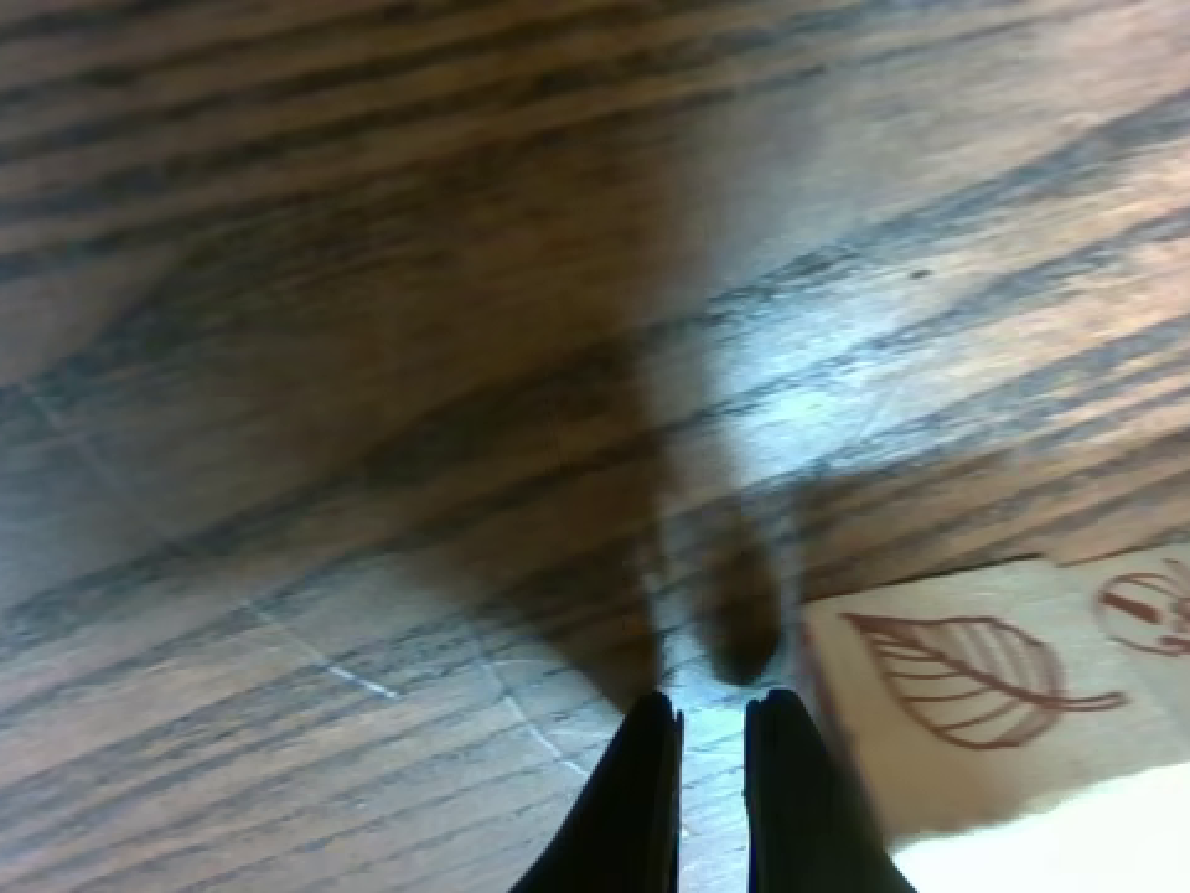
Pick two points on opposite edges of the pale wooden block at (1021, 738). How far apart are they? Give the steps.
True span: about 3.0 cm
Edges: (859, 771), (1163, 710)
Apparent span = sqrt((1163 - 859)^2 + (771 - 710)^2) = 310 px
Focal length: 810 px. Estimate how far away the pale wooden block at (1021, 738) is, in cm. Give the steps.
Distance = focal length * true span / apparent span = 810 * 3.0 / 310 = 7.8 cm
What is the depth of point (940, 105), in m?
0.062
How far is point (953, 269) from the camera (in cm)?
7.1
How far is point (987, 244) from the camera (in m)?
0.070
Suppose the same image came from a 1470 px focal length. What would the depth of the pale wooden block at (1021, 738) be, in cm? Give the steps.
Distance = focal length * true span / apparent span = 1470 * 3.0 / 310 = 14.2 cm
